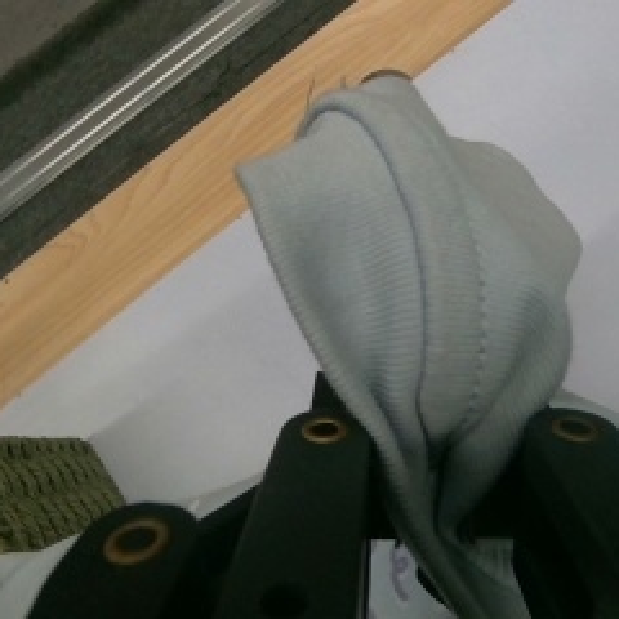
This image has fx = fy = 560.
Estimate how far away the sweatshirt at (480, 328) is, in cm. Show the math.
Real size ~ 3.7 cm
Edge pixels: (340, 396), (566, 288)
Apparent size = sqrt((566 - 340)**2 + (396 - 288)**2) = 250 px
Depth = focal length * real size / apparent size = 560 * 3.7 / 250 = 8.3 cm
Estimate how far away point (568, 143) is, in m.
0.387
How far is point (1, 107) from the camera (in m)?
1.183
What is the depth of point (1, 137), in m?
1.168
